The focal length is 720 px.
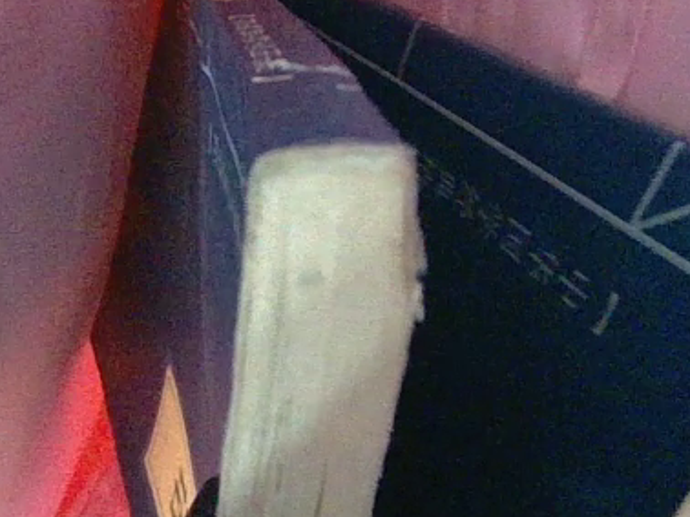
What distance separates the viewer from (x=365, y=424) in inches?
2.29

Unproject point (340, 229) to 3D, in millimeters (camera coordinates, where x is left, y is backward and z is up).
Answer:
(0, -53, 2)

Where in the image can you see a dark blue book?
(196, 311)

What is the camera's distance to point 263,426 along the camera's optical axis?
0.055 meters

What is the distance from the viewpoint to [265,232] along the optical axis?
2.01 inches

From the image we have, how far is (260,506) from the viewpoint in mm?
57

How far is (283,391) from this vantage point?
0.055m

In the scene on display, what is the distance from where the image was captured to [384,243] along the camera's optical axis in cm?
5.4

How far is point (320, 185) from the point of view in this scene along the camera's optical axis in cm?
5.1

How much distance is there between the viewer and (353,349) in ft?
0.182

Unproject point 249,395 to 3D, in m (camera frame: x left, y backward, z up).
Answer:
(0.007, -0.054, -0.010)
